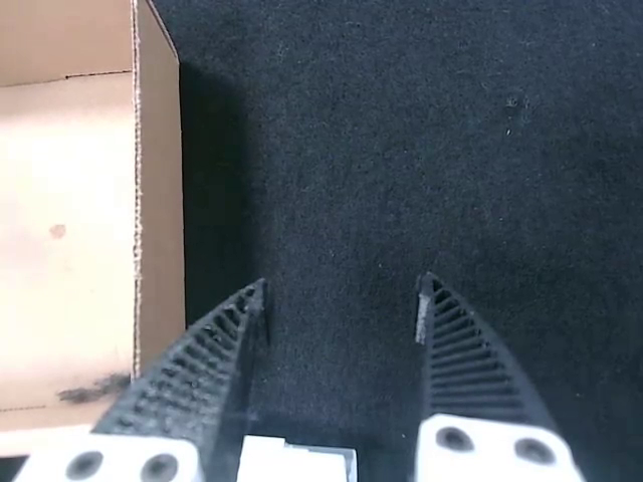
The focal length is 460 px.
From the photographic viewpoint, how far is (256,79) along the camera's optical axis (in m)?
0.200

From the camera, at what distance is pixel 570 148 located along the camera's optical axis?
0.606ft

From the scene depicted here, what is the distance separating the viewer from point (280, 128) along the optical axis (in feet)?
0.635

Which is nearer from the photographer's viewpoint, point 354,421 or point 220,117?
point 354,421

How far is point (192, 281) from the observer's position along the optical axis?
0.180m

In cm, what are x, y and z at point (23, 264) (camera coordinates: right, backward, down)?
(-12.1, -18.9, 1.2)

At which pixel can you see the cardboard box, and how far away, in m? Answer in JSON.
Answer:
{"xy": [152, 201], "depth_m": 0.154}

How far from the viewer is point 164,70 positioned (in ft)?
0.600

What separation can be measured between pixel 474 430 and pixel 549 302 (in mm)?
107

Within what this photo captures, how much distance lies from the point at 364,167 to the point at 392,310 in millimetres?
59

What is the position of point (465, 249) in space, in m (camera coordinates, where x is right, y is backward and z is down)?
(0.058, -0.177, 0.005)

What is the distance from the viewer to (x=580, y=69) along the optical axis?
0.193m

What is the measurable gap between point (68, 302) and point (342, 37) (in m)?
0.161

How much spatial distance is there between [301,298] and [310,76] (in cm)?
9.7

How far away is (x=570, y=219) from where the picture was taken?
17.8 cm

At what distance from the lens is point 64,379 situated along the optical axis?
0.585ft
